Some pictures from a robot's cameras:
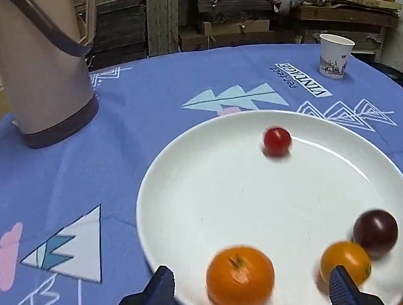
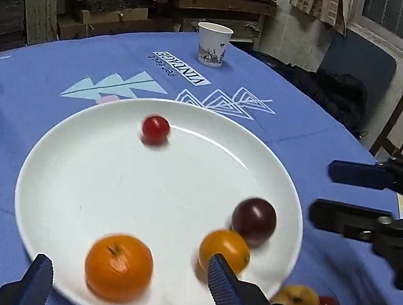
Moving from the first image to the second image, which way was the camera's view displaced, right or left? Right
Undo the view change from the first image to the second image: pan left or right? Left
